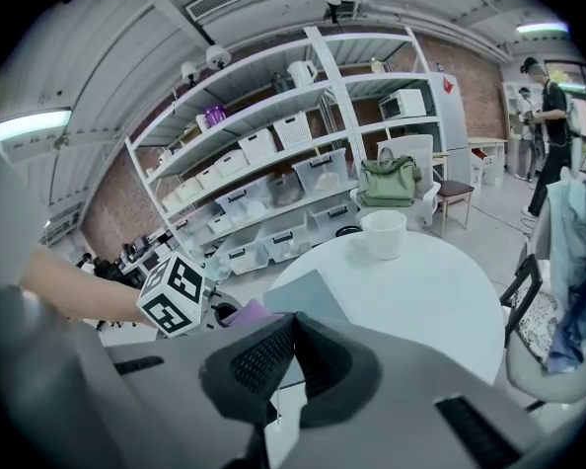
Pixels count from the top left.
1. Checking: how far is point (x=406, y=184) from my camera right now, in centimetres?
It's roughly 86.0 cm from the lens.
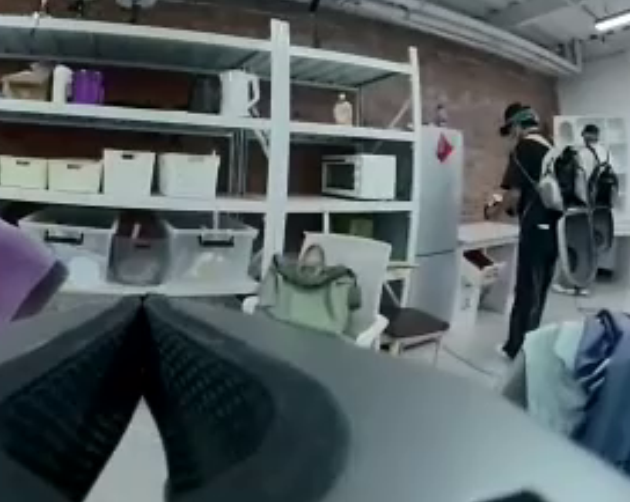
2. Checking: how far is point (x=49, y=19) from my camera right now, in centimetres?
It's roughly 101.2 cm from the lens.
